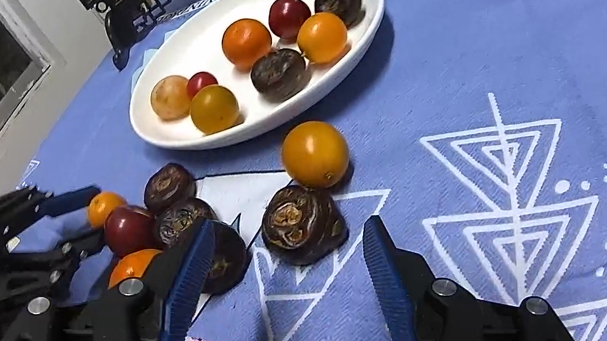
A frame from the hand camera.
Which side of the photo is the dark brown fruit located at x=172, y=184 not on, right or left?

right

To crop this photo so the dark brown fruit located at x=172, y=184 stays in but the orange located at x=315, y=157 is cut off, which side should I trim from, right or left?

right

Suppose a haze effect is added that grows stronger toward the bottom of the picture; which of the dark red tomato located at x=288, y=11 or the dark brown fruit located at x=172, y=184 looks hazier?

the dark brown fruit

To push the white plate located at x=193, y=50 aside, should the gripper travel along the right or left part of the frame?

left

